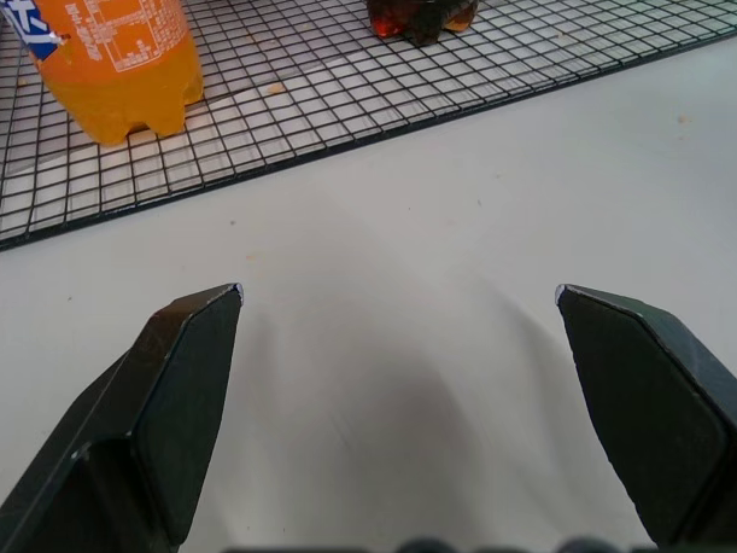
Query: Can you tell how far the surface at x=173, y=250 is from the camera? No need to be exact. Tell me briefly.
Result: About 161 mm.
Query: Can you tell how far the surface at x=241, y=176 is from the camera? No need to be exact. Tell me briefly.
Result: About 185 mm.
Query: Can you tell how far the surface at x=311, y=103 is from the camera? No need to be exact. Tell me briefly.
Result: About 220 mm.
